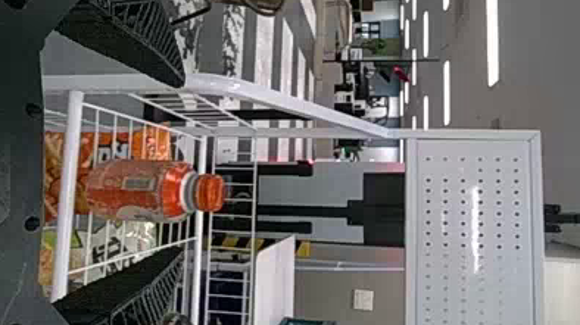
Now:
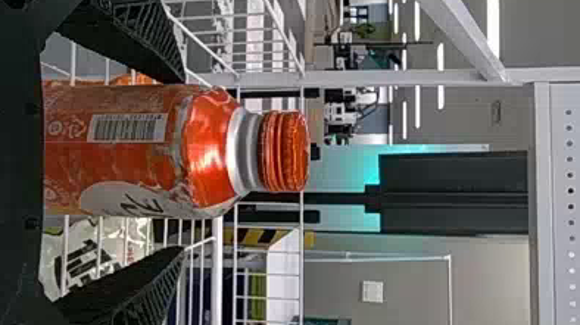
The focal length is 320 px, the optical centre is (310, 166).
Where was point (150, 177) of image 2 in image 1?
[147, 204]
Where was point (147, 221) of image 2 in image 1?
[152, 225]
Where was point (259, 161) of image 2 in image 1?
[194, 197]
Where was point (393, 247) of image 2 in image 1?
[383, 258]
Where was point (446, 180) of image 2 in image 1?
hidden
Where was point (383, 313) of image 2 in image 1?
[372, 321]
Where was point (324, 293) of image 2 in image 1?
[318, 299]
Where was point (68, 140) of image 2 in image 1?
[113, 189]
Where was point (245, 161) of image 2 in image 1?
[188, 197]
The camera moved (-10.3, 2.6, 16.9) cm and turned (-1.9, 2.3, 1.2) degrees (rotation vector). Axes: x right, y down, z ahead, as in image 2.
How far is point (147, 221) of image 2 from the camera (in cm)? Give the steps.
In image 1: (152, 225)
Lens distortion: small
With the camera's turn undone = (152, 225) rotated by (1.9, -2.3, -1.2) degrees = (138, 219)
Shift in x = 138 - 147 = -9 px, too small to triangulate
Depth ≈ 37.7 cm
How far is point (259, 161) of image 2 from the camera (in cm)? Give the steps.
In image 1: (194, 197)
Lens distortion: small
With the camera's turn undone = (194, 197) rotated by (1.9, -2.3, -1.2) degrees = (180, 189)
Shift in x = 180 - 259 = -79 px
Pixels from centre = 180 - 310 = -130 px
Depth = (focal length × move right - pixels from centre × move ahead) / shift = (320 × (-10.3) - (-130) × 16.9) / (-79) = (-3296 - (-2197)) / (-79) = -1099 / (-79) = 13.9 cm
